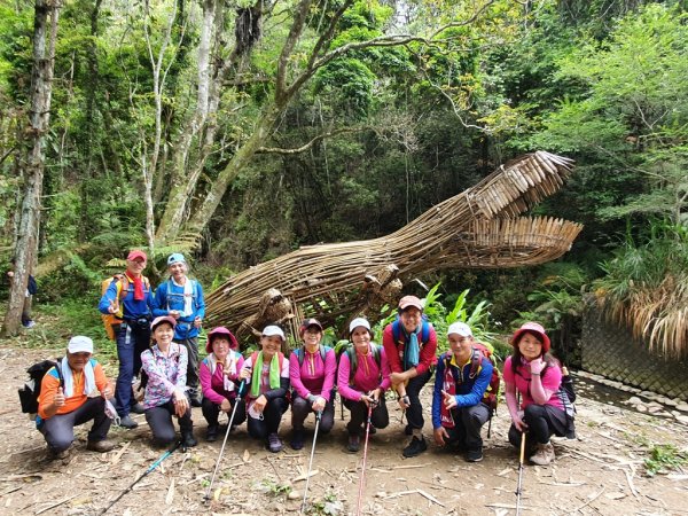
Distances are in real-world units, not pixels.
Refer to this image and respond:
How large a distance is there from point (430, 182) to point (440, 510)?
29.0ft

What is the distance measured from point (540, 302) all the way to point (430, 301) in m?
3.83

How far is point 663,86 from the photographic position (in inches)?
272

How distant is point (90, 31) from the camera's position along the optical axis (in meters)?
9.70

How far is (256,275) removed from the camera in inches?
218

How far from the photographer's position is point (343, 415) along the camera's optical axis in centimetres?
471

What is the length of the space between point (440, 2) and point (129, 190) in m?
8.53

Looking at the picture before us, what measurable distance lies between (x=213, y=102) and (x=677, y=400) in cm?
946

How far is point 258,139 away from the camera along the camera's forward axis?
863cm

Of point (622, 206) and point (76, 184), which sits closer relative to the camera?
point (622, 206)

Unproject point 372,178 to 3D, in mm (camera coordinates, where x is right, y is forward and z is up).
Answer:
(701, 11227, 1990)

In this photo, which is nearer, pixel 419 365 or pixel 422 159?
pixel 419 365

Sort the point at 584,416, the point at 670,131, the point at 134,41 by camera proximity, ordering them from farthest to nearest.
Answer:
the point at 134,41
the point at 670,131
the point at 584,416

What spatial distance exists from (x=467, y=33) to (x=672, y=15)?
3712mm

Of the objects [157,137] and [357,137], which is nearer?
[157,137]

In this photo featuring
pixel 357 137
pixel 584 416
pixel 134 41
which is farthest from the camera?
pixel 357 137

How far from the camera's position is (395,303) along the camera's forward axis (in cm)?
525

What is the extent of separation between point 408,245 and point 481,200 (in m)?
0.94

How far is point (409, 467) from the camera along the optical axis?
3.62 meters

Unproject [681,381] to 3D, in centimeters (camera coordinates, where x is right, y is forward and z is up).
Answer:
(482, 641, -176)

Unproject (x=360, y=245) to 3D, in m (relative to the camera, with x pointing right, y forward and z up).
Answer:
(0.20, 5.43, 0.15)

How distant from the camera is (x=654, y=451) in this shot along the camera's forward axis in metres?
3.91

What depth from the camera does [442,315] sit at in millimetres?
7832
